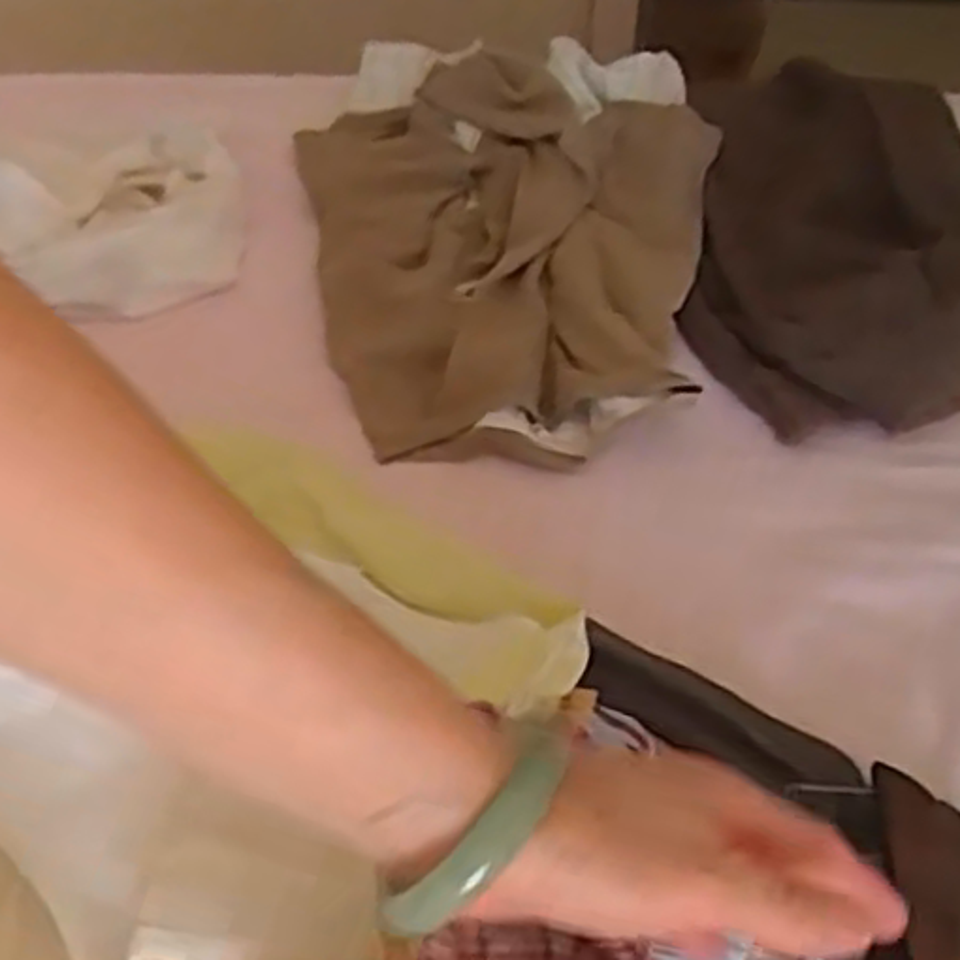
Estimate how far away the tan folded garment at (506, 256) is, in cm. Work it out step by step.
Endpoints: (563, 40), (560, 469)
Real span ≈ 26.8 cm
Span in the image = sqrt((563 - 560)^2 + (469 - 40)^2) = 429 px
Focal length ≈ 1230 px
Distance from the camera = focal length * real span / span in the image = 1230 * 26.8 / 429 = 76.8 cm
